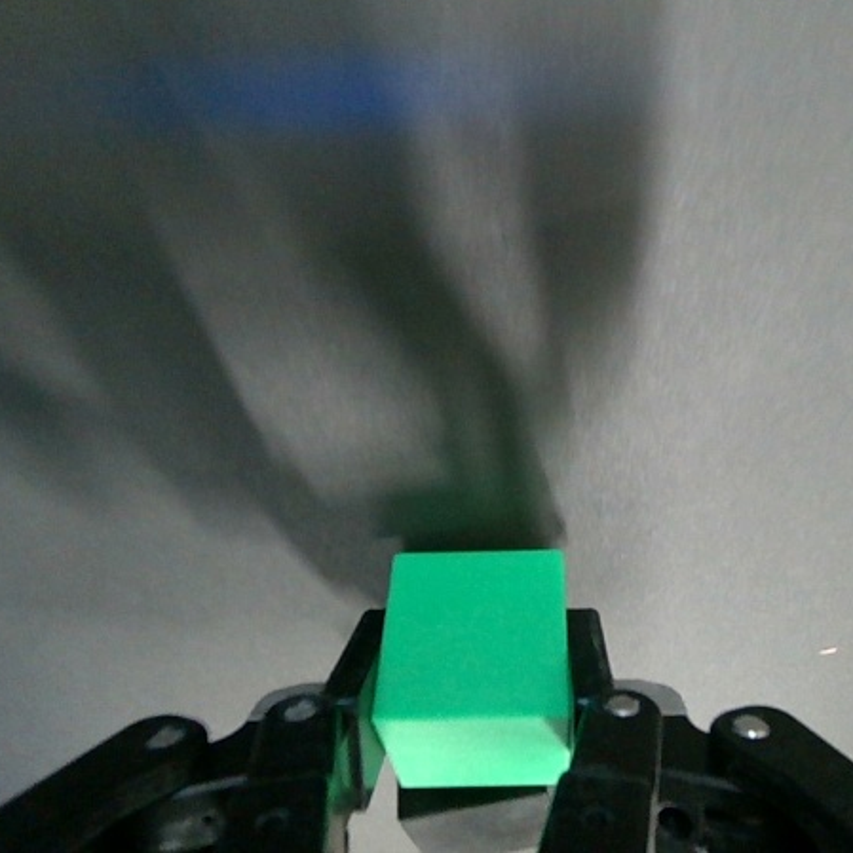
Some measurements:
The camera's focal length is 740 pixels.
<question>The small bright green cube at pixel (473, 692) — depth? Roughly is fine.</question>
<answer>approx. 0.13 m</answer>
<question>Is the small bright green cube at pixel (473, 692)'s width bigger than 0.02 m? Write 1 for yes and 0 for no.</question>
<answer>1</answer>
